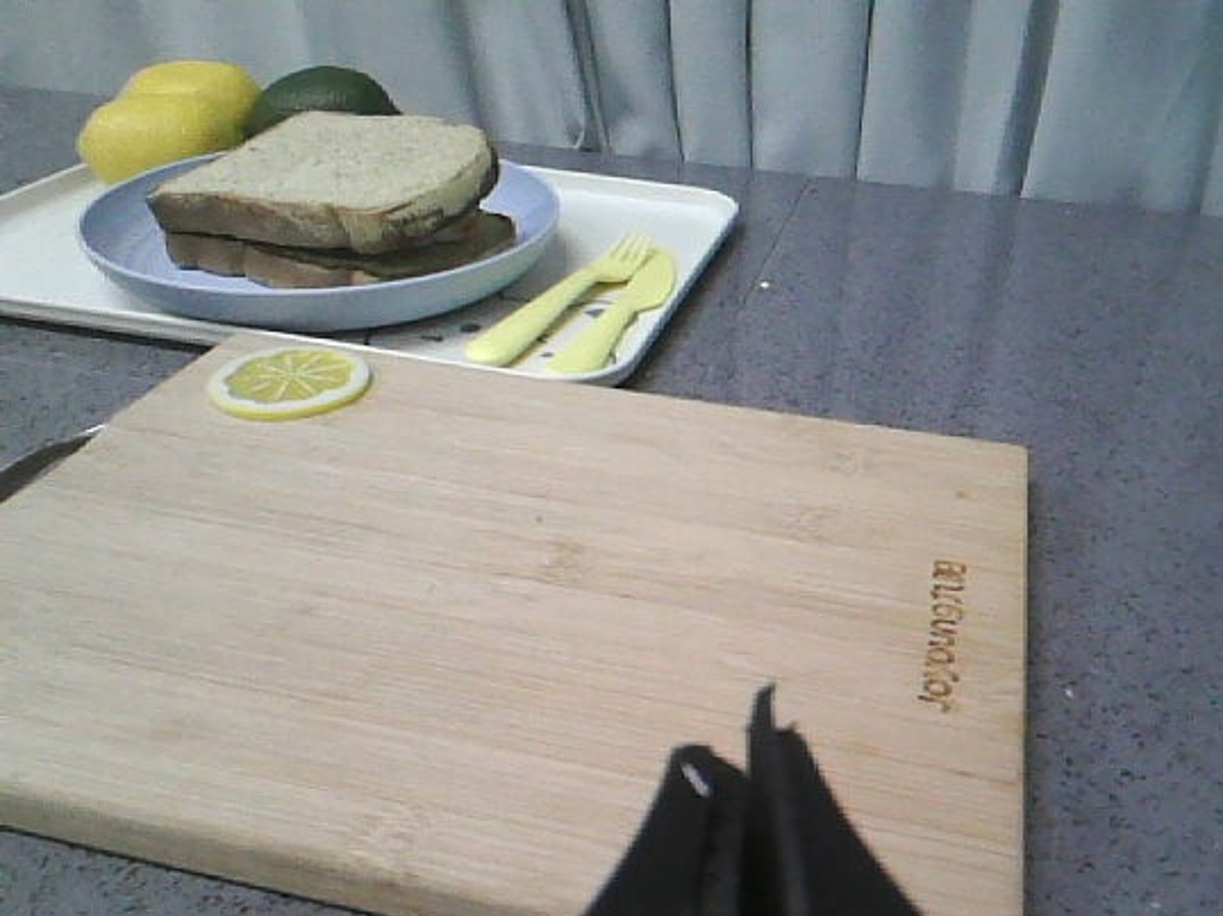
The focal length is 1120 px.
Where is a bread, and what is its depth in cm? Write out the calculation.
Position in the image: (360, 182)
Edges: (172, 177), (490, 187)
Size in the image = √((490 - 172)² + (187 - 177)²) = 318 px
Actual size ≈ 15.1 cm
Distance = focal length × actual size / size in the image = 1120 × 15.1 / 318 = 53.2 cm
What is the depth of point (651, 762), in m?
0.28
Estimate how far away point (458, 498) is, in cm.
37.6
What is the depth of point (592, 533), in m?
0.36
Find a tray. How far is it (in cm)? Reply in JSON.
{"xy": [48, 278], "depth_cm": 54.7}
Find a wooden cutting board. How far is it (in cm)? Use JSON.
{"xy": [380, 658], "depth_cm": 30.9}
